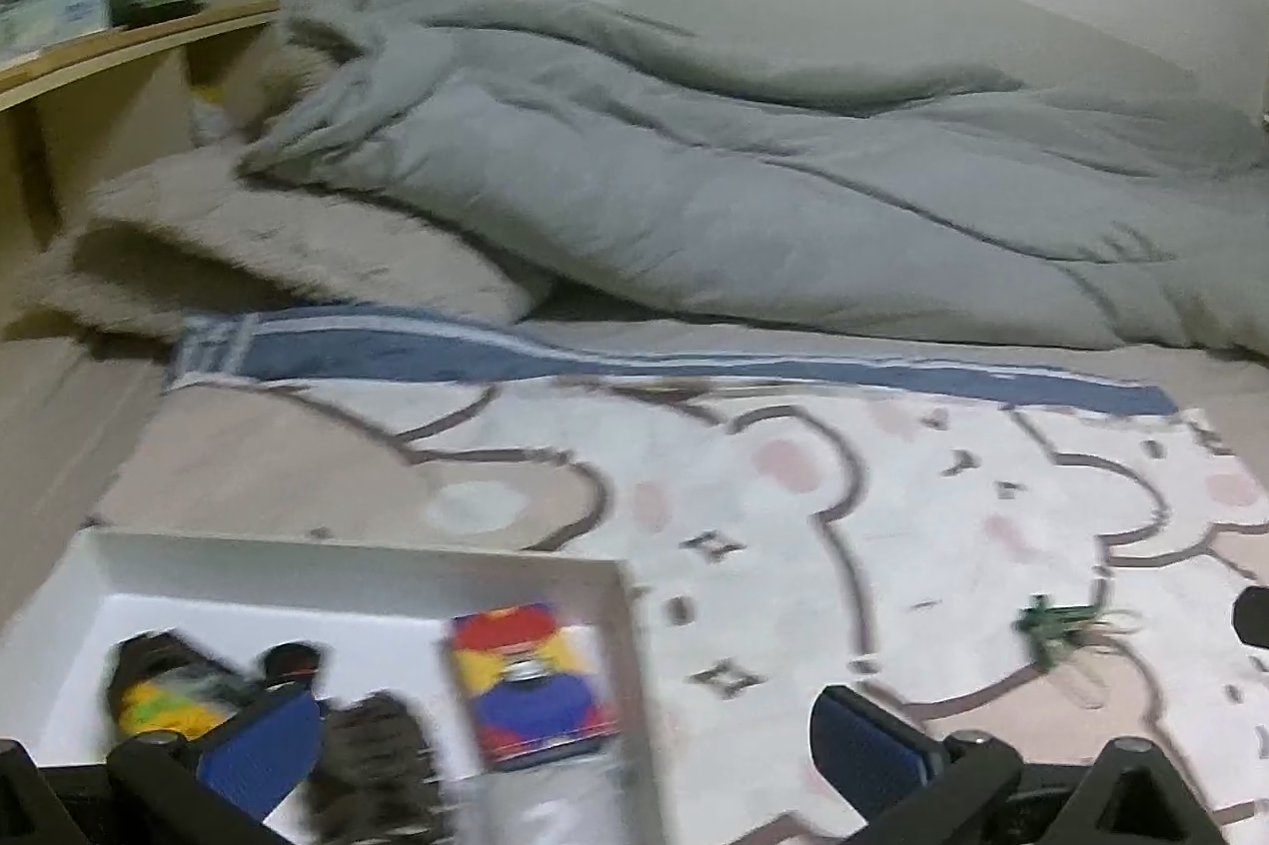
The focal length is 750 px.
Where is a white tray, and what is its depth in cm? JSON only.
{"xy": [368, 564], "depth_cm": 39.5}
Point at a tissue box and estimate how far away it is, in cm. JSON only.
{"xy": [43, 20], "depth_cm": 56.6}
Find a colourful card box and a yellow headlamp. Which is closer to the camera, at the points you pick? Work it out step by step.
Colourful card box: at (533, 694), depth ≈ 35.9 cm
Yellow headlamp: at (168, 704), depth ≈ 28.5 cm
Comparison: 28.5 < 35.9
Closer: yellow headlamp
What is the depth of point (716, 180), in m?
0.706
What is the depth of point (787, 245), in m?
0.684
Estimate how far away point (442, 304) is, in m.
0.622
